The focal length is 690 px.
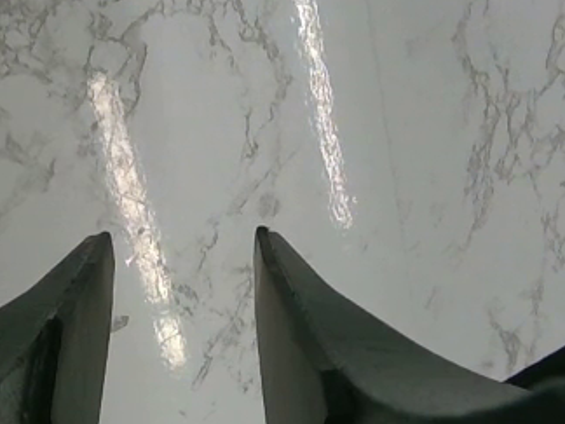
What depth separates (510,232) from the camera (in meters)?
0.44

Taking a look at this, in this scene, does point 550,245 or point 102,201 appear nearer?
point 102,201

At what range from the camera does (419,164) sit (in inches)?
15.46

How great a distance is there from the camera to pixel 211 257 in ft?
1.10

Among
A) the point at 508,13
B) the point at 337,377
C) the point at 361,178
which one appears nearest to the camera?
the point at 337,377

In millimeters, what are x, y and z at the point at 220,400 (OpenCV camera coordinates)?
(-33, 96, 354)

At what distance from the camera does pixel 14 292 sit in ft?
0.94

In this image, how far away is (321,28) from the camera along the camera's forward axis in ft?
1.12

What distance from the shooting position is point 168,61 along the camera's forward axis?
0.30 metres

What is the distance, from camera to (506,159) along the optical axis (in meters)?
0.43

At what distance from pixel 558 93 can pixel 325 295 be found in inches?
15.00

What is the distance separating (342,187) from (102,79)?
142 millimetres

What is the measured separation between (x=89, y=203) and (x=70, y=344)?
0.21m

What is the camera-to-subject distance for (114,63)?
288 mm

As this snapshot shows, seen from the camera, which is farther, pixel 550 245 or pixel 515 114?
pixel 550 245

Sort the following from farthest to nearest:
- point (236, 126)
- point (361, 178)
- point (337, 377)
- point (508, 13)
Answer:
1. point (508, 13)
2. point (361, 178)
3. point (236, 126)
4. point (337, 377)

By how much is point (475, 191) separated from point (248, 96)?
16.4 centimetres

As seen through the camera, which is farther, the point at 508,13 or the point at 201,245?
the point at 508,13

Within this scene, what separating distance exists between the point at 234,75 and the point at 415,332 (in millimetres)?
192

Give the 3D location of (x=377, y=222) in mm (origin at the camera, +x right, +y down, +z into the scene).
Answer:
(50, 5, 385)

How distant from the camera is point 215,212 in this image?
330 millimetres

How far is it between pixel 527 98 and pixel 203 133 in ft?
0.71

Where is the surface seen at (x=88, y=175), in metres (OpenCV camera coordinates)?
(-0.086, -0.016, 0.292)
